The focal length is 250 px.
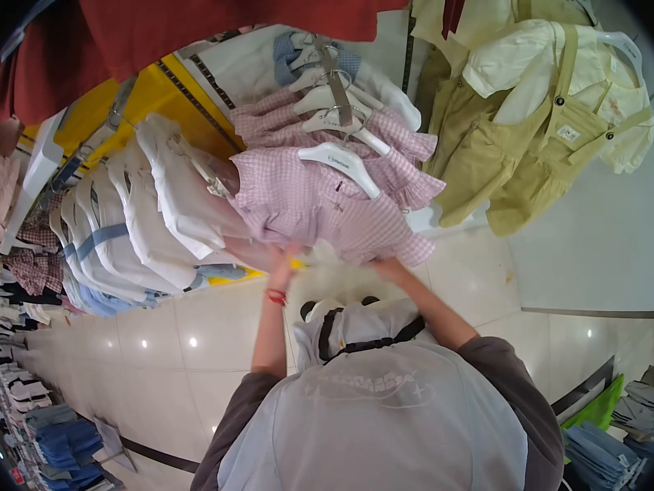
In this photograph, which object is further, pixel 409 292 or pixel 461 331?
pixel 409 292

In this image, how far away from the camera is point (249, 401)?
0.272 m

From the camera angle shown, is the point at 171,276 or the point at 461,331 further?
the point at 171,276

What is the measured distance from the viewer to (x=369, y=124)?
0.417 metres

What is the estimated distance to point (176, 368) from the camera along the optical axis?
4.436 ft

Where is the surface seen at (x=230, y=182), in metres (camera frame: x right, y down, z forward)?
(-0.230, -0.152, 0.558)

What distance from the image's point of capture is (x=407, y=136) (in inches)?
16.01

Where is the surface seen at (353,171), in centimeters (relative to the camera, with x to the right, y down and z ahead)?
(3.7, -10.5, 34.6)

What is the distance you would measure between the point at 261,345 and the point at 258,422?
20.2 centimetres

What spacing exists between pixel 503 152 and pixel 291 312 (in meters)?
1.195

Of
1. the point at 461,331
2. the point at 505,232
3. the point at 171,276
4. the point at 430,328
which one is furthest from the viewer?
the point at 505,232

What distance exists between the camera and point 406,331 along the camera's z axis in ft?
1.292

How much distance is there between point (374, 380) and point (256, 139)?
0.436 meters

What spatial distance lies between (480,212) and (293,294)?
112.5 cm

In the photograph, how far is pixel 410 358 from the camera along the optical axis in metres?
0.262

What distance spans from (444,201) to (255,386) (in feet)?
2.563

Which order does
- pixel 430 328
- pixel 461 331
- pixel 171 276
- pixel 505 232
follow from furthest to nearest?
pixel 505 232 > pixel 171 276 > pixel 430 328 > pixel 461 331

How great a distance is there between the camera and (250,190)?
0.447 metres

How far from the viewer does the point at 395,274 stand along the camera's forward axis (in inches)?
17.93

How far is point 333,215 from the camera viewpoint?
50.8 centimetres

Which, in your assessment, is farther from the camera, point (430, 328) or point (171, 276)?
point (171, 276)

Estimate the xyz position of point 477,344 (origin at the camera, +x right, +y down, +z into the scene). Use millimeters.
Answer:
(230, 147, 311)

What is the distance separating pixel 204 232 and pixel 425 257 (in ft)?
1.321
